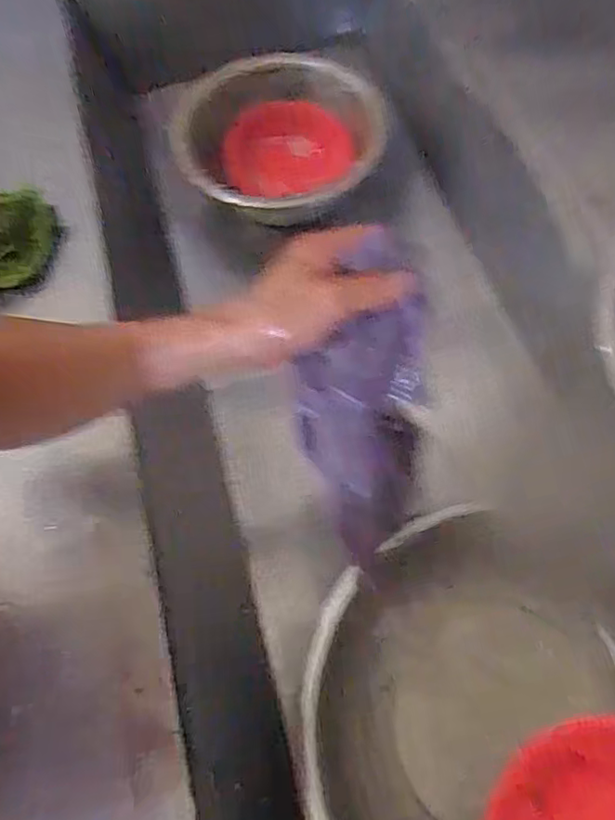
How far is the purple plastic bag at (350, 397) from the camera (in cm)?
43.8
